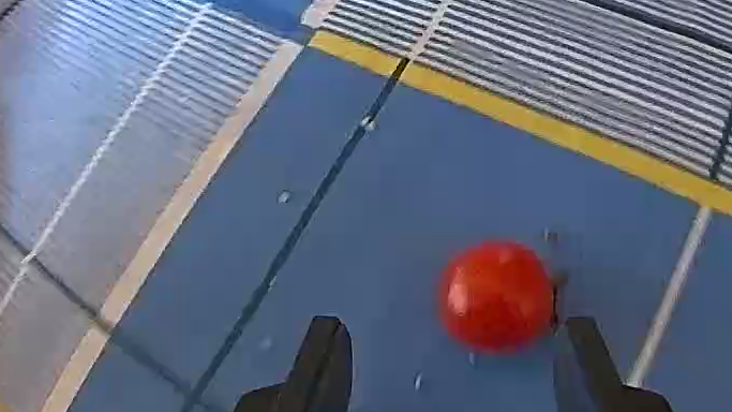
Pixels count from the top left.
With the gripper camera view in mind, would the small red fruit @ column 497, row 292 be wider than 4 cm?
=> no
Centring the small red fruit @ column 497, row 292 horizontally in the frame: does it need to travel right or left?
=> left
